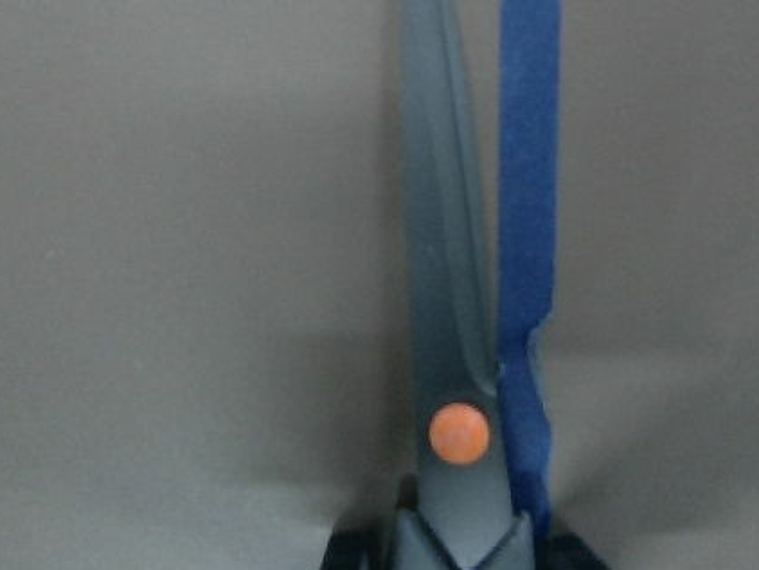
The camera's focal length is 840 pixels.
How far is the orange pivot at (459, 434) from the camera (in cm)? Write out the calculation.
Actual span ≈ 1.0 cm
Edges: (428, 434), (490, 434)
Span in the image = 490 − 428 = 62 px
Distance from the camera = focal length × actual span / span in the image = 840 × 1.0 / 62 = 13.5 cm
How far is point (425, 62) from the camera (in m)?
0.14
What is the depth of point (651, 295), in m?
0.14
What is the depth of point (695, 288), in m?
0.14
